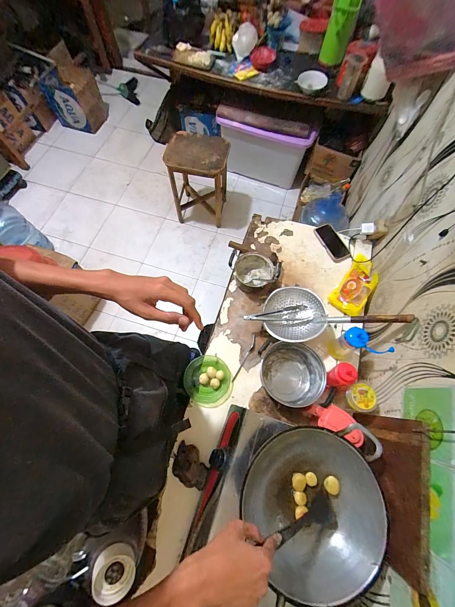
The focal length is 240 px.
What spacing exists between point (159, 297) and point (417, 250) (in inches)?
29.61

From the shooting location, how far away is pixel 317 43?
1.302 m

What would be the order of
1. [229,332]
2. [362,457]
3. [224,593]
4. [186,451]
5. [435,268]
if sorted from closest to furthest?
[224,593], [362,457], [435,268], [186,451], [229,332]

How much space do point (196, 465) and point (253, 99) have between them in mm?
1747

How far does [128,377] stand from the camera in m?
0.760

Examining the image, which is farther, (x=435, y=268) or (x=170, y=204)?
(x=170, y=204)

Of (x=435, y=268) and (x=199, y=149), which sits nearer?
(x=435, y=268)

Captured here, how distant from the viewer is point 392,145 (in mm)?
1060

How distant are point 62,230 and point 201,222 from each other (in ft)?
3.005

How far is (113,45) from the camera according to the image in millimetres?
1860

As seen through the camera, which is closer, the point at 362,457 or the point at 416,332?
the point at 362,457

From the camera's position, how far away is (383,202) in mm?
1042

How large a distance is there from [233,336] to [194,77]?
152.2 cm

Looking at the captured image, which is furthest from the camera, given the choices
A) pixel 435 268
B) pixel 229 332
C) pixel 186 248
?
pixel 186 248

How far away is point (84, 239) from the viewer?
5.396 ft

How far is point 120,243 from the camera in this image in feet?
5.560

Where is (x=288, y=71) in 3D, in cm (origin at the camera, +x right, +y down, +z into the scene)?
(30.9, -118.1, 124.6)

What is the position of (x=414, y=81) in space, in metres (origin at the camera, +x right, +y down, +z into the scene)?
(0.671, -0.796, 0.879)

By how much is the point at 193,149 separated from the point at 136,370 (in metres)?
1.215

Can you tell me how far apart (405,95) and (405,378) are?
1.115m

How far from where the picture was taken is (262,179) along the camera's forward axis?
6.365 ft

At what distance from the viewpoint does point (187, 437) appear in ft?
2.425

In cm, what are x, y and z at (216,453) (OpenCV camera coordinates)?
(-3.1, 41.6, 67.8)
